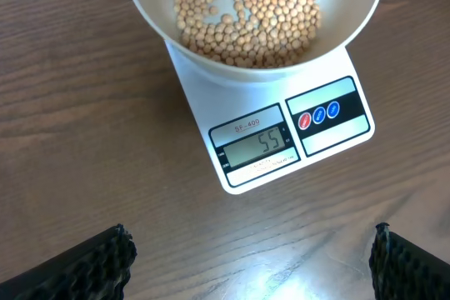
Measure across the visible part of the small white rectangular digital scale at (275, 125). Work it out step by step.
Actual size: about 15.2 cm
Edges: (196, 121), (350, 60)
Apparent size = sqrt((350 - 196)^2 + (121 - 60)^2) = 166 px
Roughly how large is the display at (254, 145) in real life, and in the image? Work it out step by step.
Actual size: about 5.2 cm
Edges: (227, 156), (281, 136)
Apparent size = sqrt((281 - 227)^2 + (156 - 136)^2) = 58 px
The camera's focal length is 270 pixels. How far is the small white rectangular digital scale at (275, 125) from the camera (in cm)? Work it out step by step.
Depth = focal length * actual size / apparent size = 270 * 15.2 / 166 = 24.7 cm
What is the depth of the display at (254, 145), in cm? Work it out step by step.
Depth = focal length * actual size / apparent size = 270 * 5.2 / 58 = 24.2 cm
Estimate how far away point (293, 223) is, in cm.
25.8
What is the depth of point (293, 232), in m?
0.258
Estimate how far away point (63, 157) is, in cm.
24.5
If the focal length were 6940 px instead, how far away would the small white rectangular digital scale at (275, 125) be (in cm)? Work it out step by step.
Depth = focal length * actual size / apparent size = 6940 * 15.2 / 166 = 635.5 cm
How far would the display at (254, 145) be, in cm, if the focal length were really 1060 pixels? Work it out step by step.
Depth = focal length * actual size / apparent size = 1060 * 5.2 / 58 = 95.0 cm
